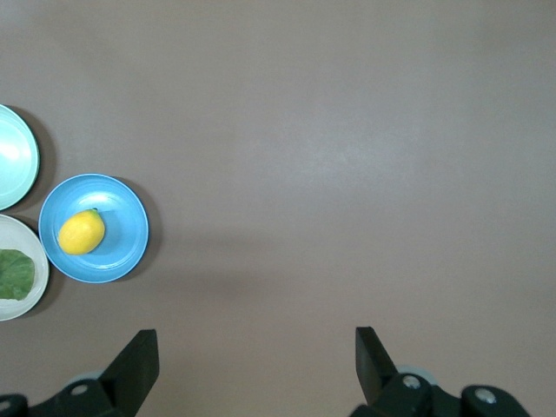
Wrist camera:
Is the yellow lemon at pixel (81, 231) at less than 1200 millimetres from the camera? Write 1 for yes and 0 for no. 1
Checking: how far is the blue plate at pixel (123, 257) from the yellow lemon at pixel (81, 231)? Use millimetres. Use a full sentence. A straight line from the blue plate at pixel (123, 257) to the yellow lemon at pixel (81, 231) would be 93 millimetres long.
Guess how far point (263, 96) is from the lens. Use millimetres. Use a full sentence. The camera is separated from point (263, 96) by 606 millimetres.
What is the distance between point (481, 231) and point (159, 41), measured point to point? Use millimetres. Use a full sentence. From point (481, 231) to point (159, 41) it is 685 millimetres.
